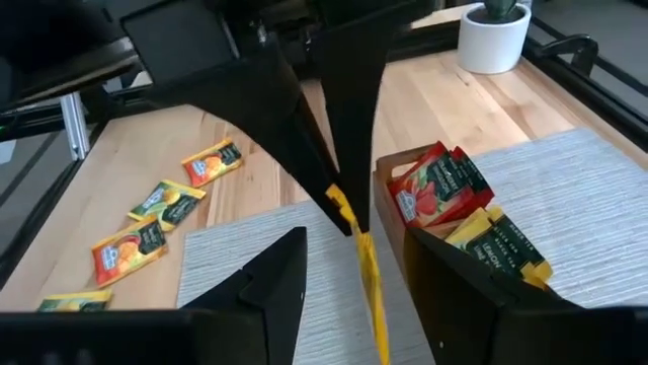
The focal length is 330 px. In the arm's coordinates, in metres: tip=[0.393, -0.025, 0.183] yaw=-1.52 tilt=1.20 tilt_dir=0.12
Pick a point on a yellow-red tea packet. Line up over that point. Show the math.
Yellow-red tea packet: at (174, 198)
Spot straight below the gripper: (367, 270)
Gap right in the picture ~ -0.240 m
Gap up in the picture ~ 0.225 m
Picture right, in the arm's axes = (cos(yaw), sin(yaw)) = (cos(-1.52), sin(-1.52)) = (0.051, -0.999)
Picture up, in the arm's axes = (-sin(yaw), cos(yaw)) = (0.999, 0.051)
Move = gap right * picture right + gap up * picture up = -0.240 * (0.051, -0.999) + 0.225 * (0.999, 0.051) = (0.213, 0.251) m
Target = tip + move = (0.393, -0.025) + (0.213, 0.251) = (0.606, 0.226) m
Length of the move = sqrt(0.213**2 + 0.251**2) = 0.329 m
Already lined up (within 0.02 m)? 0.329 >= 0.02, so no
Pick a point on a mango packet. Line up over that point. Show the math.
Mango packet: at (136, 246)
Spot straight below the gripper: (367, 270)
Gap right in the picture ~ -0.263 m
Gap up in the picture ~ 0.157 m
Picture right, in the arm's axes = (cos(yaw), sin(yaw)) = (cos(-1.52), sin(-1.52)) = (0.051, -0.999)
Picture up, in the arm's axes = (-sin(yaw), cos(yaw)) = (0.999, 0.051)
Move = gap right * picture right + gap up * picture up = -0.263 * (0.051, -0.999) + 0.157 * (0.999, 0.051) = (0.143, 0.271) m
Target = tip + move = (0.393, -0.025) + (0.143, 0.271) = (0.536, 0.246) m
Length of the move = sqrt(0.143**2 + 0.271**2) = 0.306 m
Already lined up (within 0.02 m)? 0.306 >= 0.02, so no
